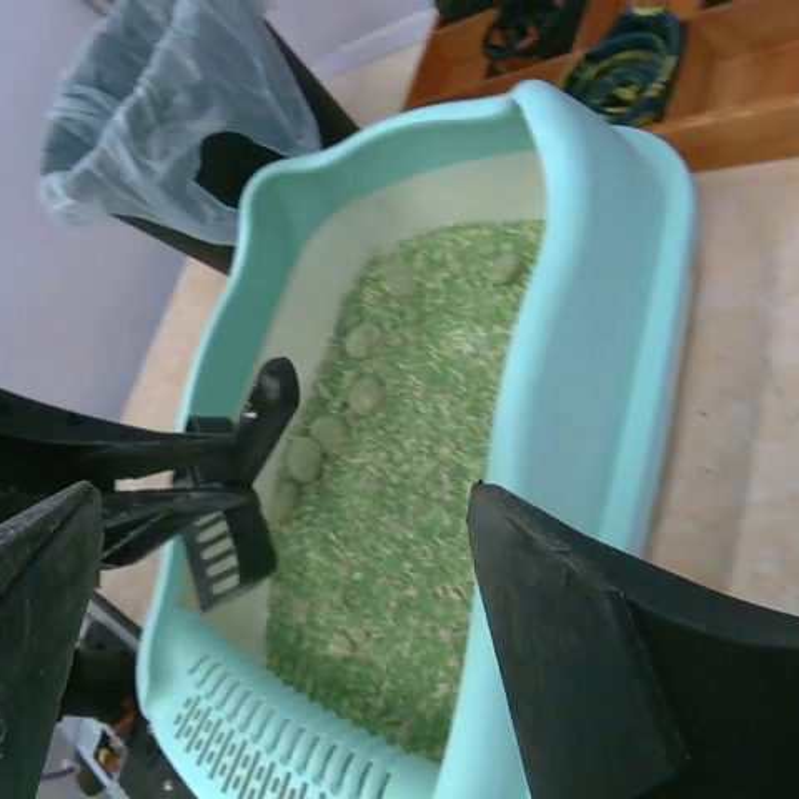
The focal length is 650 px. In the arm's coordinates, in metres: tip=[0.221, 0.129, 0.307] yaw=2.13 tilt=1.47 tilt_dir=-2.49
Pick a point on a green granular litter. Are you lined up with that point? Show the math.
Green granular litter: at (375, 586)
Going straight down, the gripper lands at: (687, 668)
Offset right in the picture: about -0.185 m
Offset up in the picture: about 0.077 m
Picture right, in the arm's axes = (cos(yaw), sin(yaw)) = (cos(2.13), sin(2.13)) = (-0.531, 0.848)
Picture up, in the arm's axes = (-sin(yaw), cos(yaw)) = (-0.848, -0.531)
Move = offset right * picture right + offset up * picture up = -0.185 * (-0.531, 0.848) + 0.077 * (-0.848, -0.531) = (0.033, -0.198) m
New position = tip + move = (0.221, 0.129) + (0.033, -0.198) = (0.254, -0.069) m
Length of the move = sqrt(0.033^2 + (-0.198)^2) = 0.201 m
Lined up (within 0.02 m)? 0.201 >= 0.02, so no
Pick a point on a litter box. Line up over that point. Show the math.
Litter box: at (593, 358)
Going straight down, the gripper lands at: (687, 668)
Offset right in the picture: about 0.029 m, ignoring height (the point only appears left of the landing spot because of the viewpoint)
Offset up in the picture: about 0.116 m
Picture right, in the arm's axes = (cos(yaw), sin(yaw)) = (cos(2.13), sin(2.13)) = (-0.531, 0.848)
Picture up, in the arm's axes = (-sin(yaw), cos(yaw)) = (-0.848, -0.531)
Move = offset right * picture right + offset up * picture up = 0.029 * (-0.531, 0.848) + 0.116 * (-0.848, -0.531) = (-0.114, -0.037) m
New position = tip + move = (0.221, 0.129) + (-0.114, -0.037) = (0.107, 0.092) m
Length of the move = sqrt((-0.114)^2 + (-0.037)^2) = 0.120 m
Already lined up (within 0.02 m)? 0.120 >= 0.02, so no
